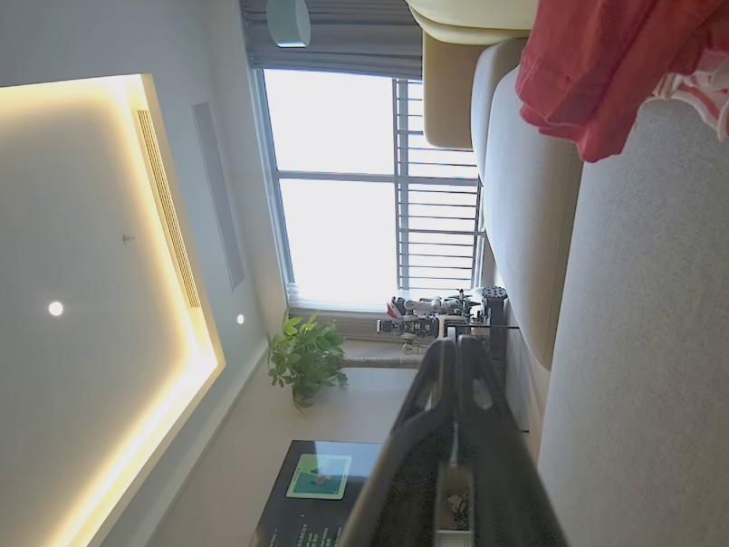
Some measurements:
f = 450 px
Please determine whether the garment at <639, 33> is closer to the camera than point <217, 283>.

yes

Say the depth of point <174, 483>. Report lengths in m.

2.960 m, roughly.

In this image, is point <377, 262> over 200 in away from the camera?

no

